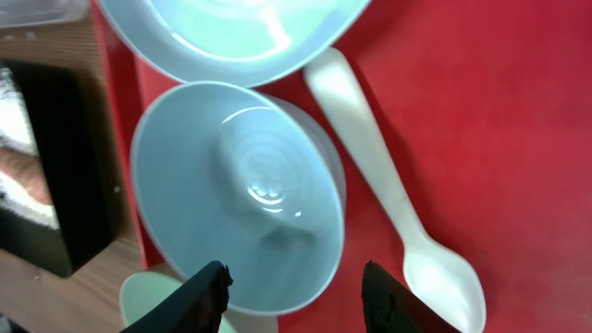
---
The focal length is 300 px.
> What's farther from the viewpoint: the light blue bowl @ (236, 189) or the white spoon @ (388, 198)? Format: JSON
{"estimate": "light blue bowl"}
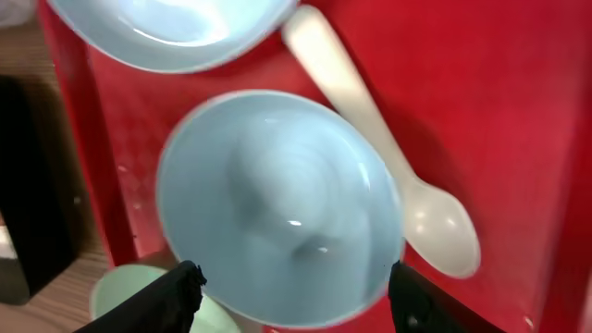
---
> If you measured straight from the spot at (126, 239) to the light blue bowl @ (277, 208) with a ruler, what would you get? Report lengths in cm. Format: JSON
{"estimate_cm": 13.8}
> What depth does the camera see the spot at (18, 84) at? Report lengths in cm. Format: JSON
{"estimate_cm": 22.3}
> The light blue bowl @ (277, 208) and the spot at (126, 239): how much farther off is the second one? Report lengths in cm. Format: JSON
{"estimate_cm": 5.9}
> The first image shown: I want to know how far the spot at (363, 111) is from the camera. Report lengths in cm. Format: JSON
{"estimate_cm": 14.0}
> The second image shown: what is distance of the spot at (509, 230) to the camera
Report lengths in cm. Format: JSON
{"estimate_cm": 15.5}
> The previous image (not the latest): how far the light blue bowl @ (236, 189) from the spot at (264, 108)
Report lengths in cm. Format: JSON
{"estimate_cm": 6.0}
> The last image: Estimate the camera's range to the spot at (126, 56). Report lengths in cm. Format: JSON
{"estimate_cm": 16.7}
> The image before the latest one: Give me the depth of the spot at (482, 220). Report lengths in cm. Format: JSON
{"estimate_cm": 14.1}
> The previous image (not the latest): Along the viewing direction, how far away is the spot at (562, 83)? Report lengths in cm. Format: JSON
{"estimate_cm": 11.5}
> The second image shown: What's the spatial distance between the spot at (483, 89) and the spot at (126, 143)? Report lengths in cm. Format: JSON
{"estimate_cm": 21.8}
